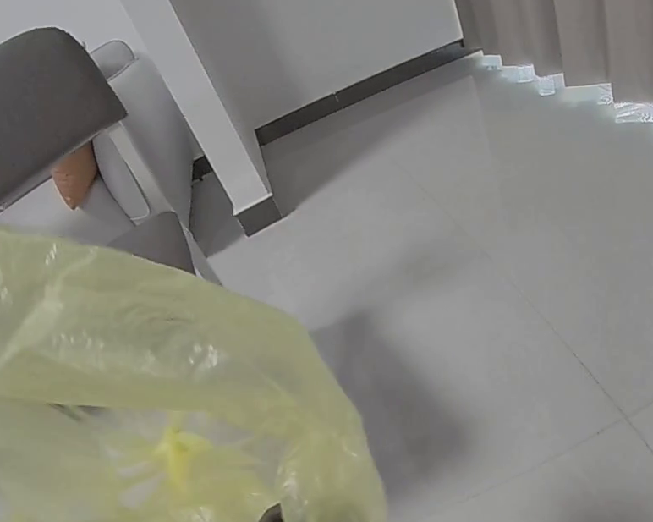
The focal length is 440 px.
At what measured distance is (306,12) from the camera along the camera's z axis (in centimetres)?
175.0

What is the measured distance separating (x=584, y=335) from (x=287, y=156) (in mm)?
1401

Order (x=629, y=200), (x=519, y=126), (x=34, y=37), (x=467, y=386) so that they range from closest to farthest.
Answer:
(x=34, y=37) → (x=467, y=386) → (x=629, y=200) → (x=519, y=126)

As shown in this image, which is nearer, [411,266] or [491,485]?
[491,485]

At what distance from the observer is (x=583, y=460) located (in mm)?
570

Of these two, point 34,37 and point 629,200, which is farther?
point 629,200

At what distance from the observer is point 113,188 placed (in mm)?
1217

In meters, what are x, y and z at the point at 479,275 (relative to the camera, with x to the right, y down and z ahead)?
(0.336, 0.030, 0.941)

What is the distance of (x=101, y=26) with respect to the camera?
1.570 metres

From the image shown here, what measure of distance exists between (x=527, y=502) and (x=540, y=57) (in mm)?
1486

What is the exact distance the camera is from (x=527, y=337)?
0.777 meters

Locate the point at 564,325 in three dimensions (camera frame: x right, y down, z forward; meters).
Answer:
(0.448, 0.117, 0.762)

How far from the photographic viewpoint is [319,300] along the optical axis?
1.074m

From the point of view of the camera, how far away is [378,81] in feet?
6.509

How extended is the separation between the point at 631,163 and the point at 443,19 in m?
1.252

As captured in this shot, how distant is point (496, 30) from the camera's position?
5.361 feet

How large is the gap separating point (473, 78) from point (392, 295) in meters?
1.277

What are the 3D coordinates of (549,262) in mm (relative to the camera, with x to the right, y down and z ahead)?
(478, 1, 886)

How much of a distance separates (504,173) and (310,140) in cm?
92.9

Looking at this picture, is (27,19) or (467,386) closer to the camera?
(467,386)

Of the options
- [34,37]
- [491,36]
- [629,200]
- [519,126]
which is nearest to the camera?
[34,37]

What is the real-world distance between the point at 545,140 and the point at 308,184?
31.84 inches

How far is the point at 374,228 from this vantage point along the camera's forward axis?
1.215 m
